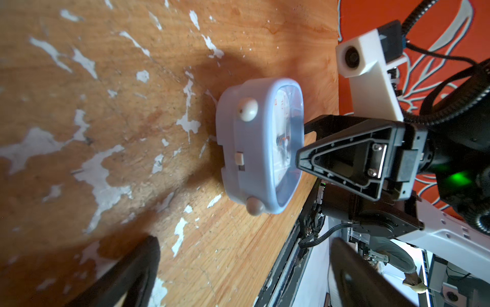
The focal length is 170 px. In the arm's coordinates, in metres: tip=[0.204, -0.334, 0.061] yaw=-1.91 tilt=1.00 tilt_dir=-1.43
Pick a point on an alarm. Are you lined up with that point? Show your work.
Alarm: at (254, 148)
Spot straight below the gripper: (197, 222)
Offset right in the image ≈ 0.009 m
Offset up in the image ≈ 0.050 m
Image right, in the arm's axes = (cos(yaw), sin(yaw)) = (cos(-1.91), sin(-1.91)) = (-0.333, -0.943)
Image up, in the arm's axes = (-sin(yaw), cos(yaw)) = (0.943, -0.333)
Move = offset right × image right + offset up × image up = 0.009 × (-0.333, -0.943) + 0.050 × (0.943, -0.333) = (0.044, -0.025) m
Target = tip + move = (0.204, -0.334) + (0.044, -0.025) = (0.248, -0.359) m
Length of the move = √(0.044² + (-0.025)²) = 0.051 m
Lined up (within 0.02 m)? 0.051 ≥ 0.02, so no
